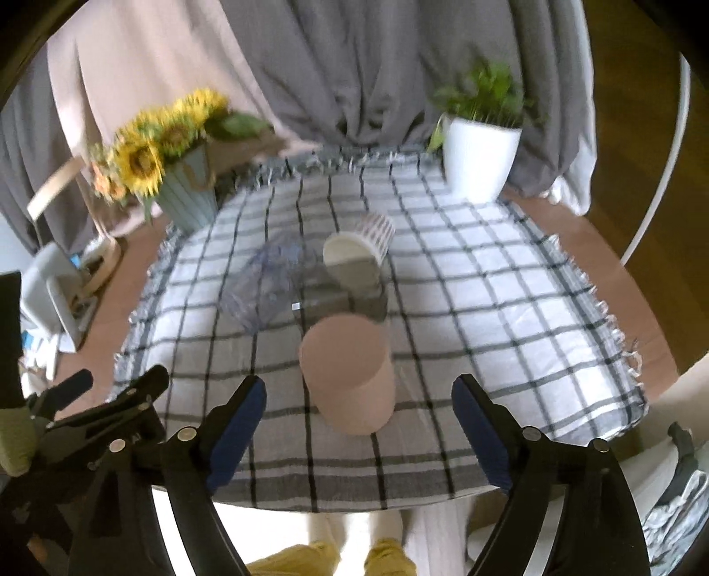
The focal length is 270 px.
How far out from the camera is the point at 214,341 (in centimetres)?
30.4

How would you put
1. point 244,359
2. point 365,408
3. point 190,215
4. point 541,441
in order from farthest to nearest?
point 190,215 > point 244,359 > point 365,408 > point 541,441

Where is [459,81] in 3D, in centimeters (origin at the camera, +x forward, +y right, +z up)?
(39.0, 20.7, 45.4)

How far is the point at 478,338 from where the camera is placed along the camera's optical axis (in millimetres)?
279

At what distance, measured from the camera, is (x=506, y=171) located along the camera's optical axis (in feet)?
1.28

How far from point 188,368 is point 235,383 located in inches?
2.98

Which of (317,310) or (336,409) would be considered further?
(317,310)

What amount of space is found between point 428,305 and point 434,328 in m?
0.03

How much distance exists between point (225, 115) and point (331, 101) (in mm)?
211

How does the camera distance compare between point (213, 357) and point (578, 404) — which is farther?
point (213, 357)

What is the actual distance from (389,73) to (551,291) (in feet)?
1.47

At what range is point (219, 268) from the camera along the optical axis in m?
0.39

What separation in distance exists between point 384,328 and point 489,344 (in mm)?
120

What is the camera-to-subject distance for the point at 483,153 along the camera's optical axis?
1.166 ft

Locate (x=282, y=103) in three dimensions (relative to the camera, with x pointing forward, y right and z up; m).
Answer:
(0.470, -0.168, 0.448)

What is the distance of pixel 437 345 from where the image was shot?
11.02 inches

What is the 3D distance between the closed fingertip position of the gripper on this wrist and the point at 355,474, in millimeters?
139

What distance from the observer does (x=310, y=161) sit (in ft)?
1.73

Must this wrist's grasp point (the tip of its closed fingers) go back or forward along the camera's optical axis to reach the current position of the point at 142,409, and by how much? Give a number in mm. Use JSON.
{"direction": "back", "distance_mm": 40}

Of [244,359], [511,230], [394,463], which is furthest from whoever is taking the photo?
[511,230]

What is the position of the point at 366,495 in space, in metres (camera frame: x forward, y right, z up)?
(0.195, 0.007, -0.167)

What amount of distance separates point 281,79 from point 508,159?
454mm

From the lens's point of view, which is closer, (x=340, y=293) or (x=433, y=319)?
(x=433, y=319)

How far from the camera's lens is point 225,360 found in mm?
288

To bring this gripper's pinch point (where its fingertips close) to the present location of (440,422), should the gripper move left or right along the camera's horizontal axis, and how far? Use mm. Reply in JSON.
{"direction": "right", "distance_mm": 76}

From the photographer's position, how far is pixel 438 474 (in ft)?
0.66

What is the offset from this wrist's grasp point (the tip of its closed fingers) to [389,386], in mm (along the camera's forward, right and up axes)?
(61, 21, -23)
